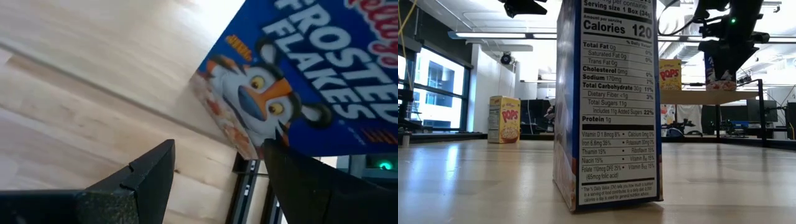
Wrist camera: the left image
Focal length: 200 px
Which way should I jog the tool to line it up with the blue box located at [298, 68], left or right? Right!
